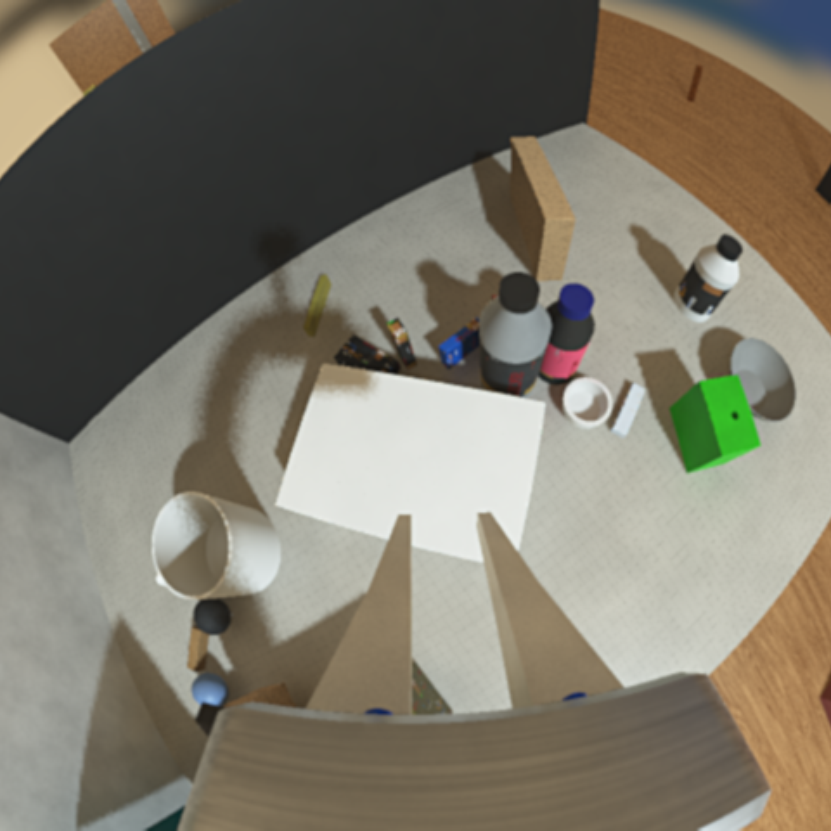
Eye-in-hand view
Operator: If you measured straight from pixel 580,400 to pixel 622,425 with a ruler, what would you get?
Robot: approx. 51 millimeters
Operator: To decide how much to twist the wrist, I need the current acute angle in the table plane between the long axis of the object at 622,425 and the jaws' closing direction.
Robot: approx. 55°
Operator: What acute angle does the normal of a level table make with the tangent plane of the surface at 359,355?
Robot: approx. 90°
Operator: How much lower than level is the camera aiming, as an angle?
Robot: approx. 68°
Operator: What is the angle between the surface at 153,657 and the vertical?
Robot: approx. 90°
